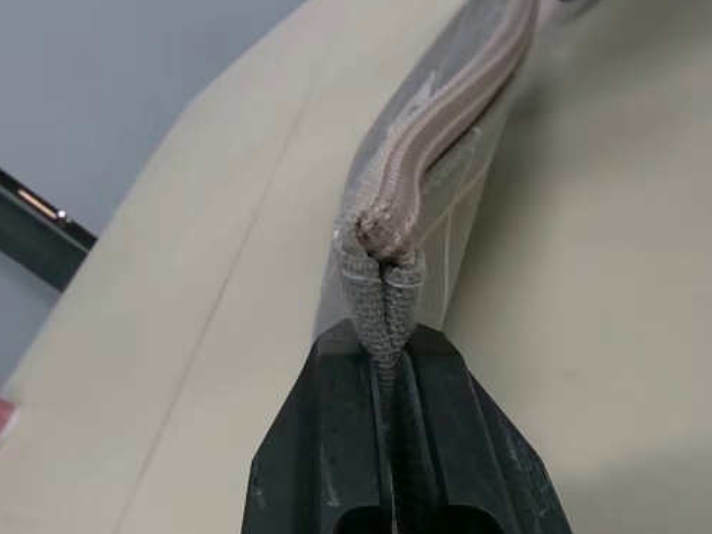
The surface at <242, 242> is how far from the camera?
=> approx. 36.2cm
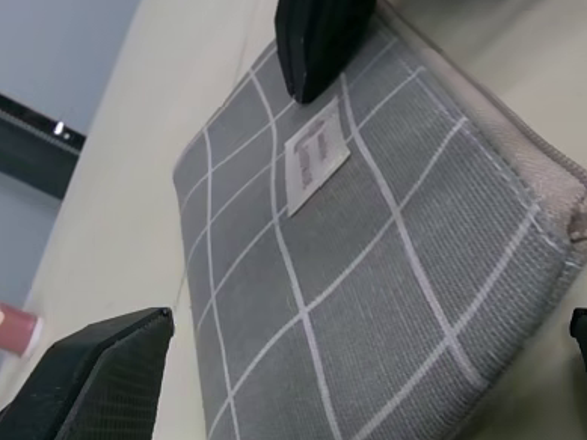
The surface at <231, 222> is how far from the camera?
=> approx. 22.0cm
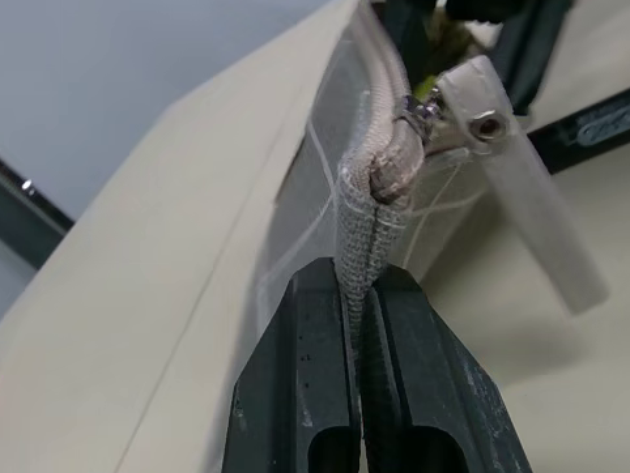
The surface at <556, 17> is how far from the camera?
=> approx. 16.4cm
